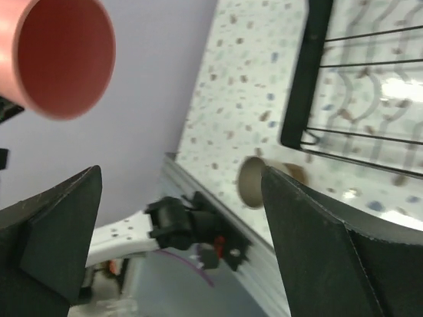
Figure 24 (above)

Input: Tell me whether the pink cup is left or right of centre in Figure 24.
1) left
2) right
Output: 1) left
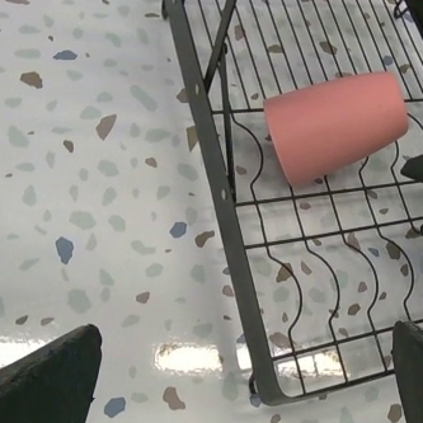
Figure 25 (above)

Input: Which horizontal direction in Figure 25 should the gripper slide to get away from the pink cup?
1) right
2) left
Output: 2) left
